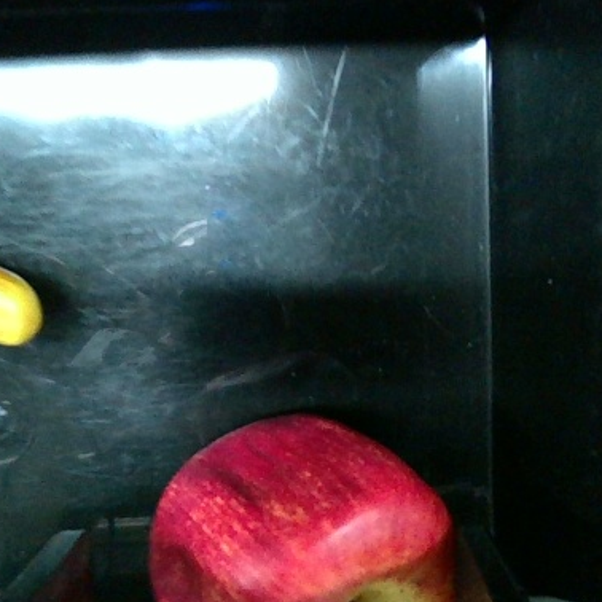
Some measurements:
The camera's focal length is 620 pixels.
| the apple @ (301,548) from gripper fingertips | 4 centimetres |
